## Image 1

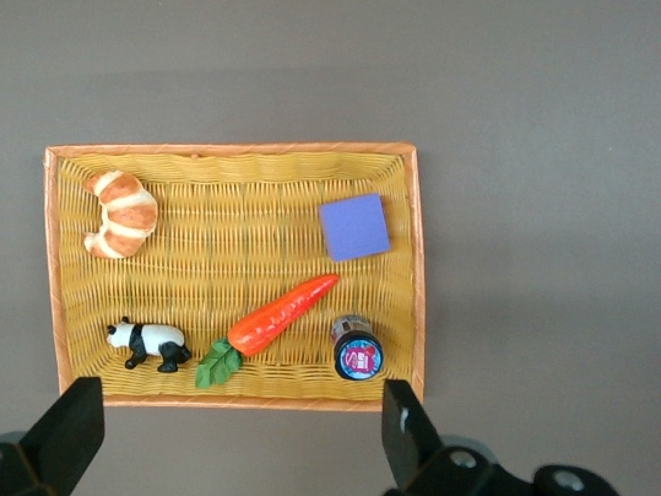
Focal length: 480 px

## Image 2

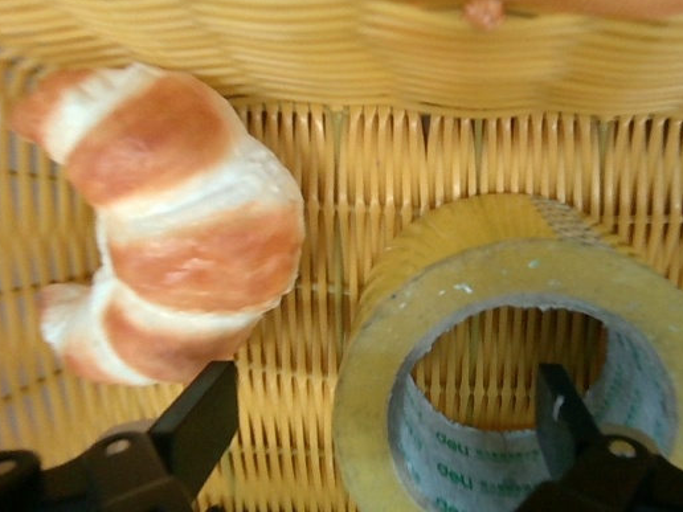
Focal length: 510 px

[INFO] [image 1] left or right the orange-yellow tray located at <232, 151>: left
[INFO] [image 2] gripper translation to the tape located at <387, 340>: 2 millimetres to the right / 28 millimetres up / 28 millimetres back
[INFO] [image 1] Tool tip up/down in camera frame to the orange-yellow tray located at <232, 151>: up
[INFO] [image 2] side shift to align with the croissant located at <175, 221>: 52 millimetres to the left
